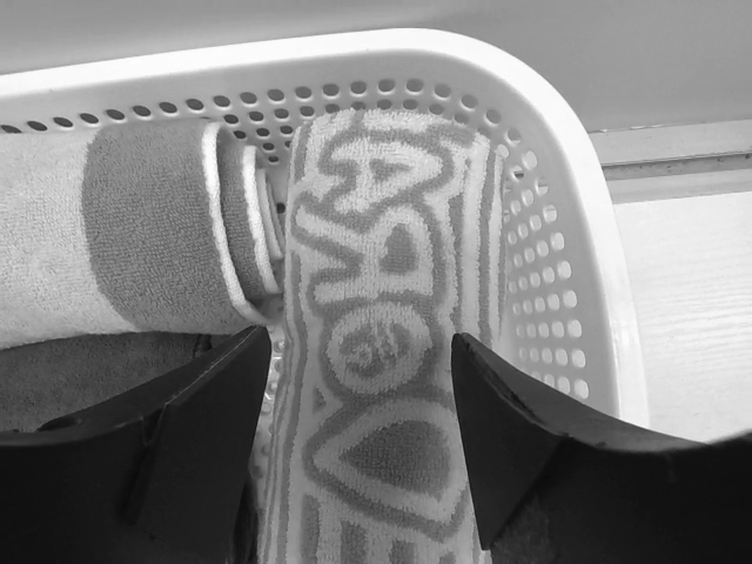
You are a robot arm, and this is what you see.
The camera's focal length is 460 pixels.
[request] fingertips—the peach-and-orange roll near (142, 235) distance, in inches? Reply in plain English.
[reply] About 3.6 inches straight-line.
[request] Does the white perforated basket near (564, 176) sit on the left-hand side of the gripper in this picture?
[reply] no
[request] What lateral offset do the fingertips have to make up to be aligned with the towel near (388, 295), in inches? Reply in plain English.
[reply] It's 0.4 inches right.
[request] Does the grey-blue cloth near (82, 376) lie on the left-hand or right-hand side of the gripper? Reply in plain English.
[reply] Left for the grey-blue cloth near (82, 376).
